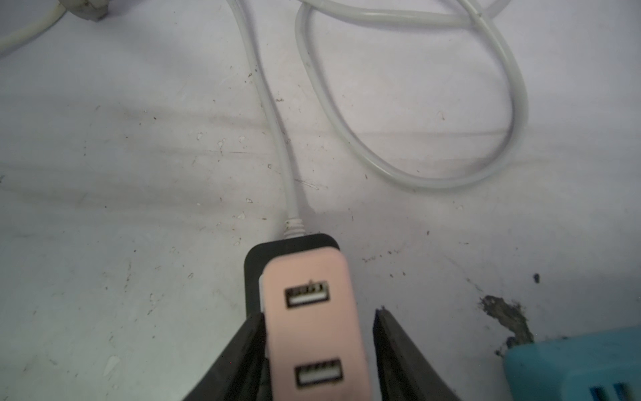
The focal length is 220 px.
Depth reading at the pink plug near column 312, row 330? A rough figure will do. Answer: around 61 mm
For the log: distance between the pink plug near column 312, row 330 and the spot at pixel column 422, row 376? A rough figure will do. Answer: around 31 mm
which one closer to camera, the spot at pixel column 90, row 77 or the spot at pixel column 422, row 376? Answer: the spot at pixel column 422, row 376
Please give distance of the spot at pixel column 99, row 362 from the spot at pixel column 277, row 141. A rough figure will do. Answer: around 164 mm
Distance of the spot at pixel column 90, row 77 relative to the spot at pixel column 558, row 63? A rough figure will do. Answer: around 376 mm
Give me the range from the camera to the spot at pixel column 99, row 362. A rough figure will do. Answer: around 131 mm
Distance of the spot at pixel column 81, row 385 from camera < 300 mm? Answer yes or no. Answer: yes
